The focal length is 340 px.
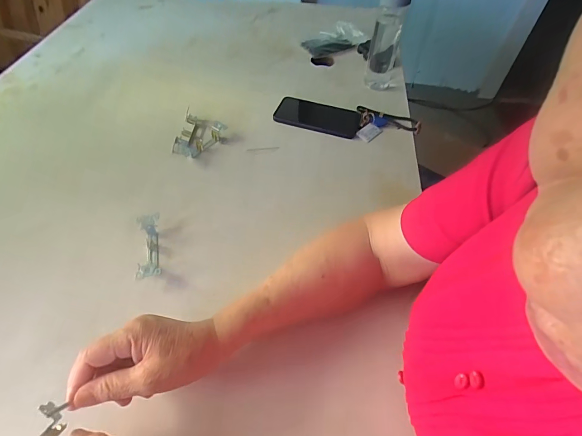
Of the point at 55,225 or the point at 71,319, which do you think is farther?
the point at 55,225

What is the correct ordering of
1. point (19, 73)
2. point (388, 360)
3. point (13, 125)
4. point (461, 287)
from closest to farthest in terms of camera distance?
point (461, 287) → point (388, 360) → point (13, 125) → point (19, 73)

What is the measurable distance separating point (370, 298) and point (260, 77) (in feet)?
1.79

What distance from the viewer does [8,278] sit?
0.48 meters

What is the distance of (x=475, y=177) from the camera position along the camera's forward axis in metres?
0.30

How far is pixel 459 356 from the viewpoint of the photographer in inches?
10.69

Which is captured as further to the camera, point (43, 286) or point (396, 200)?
point (396, 200)

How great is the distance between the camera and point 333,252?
15.67 inches

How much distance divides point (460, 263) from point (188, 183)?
432mm

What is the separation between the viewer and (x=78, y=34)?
867 millimetres

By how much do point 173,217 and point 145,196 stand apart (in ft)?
0.20

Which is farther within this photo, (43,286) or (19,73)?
(19,73)

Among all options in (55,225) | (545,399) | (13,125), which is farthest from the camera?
(13,125)

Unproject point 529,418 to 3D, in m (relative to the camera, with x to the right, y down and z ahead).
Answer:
(0.145, 0.122, 0.207)

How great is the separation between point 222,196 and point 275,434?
361 millimetres

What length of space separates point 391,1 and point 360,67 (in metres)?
0.18

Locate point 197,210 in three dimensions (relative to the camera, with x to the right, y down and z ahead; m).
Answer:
(-0.151, -0.011, 0.546)

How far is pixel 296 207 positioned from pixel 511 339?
16.07 inches

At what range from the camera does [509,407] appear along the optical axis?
22.0cm

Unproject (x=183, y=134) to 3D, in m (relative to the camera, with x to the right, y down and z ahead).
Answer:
(-0.202, -0.158, 0.640)

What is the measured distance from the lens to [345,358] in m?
0.41

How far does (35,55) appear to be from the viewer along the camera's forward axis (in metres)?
0.80

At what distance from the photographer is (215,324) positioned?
0.35 meters
